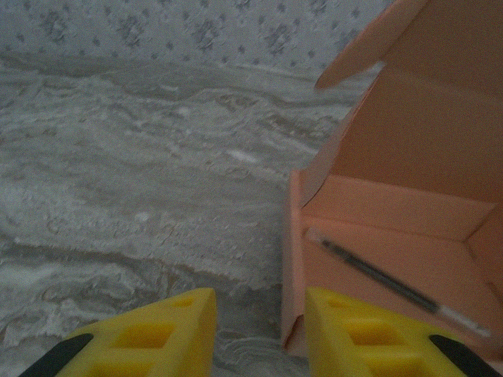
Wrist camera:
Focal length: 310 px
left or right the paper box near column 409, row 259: right
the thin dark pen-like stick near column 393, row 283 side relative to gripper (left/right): right
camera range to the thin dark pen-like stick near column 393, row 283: 19.2 centimeters
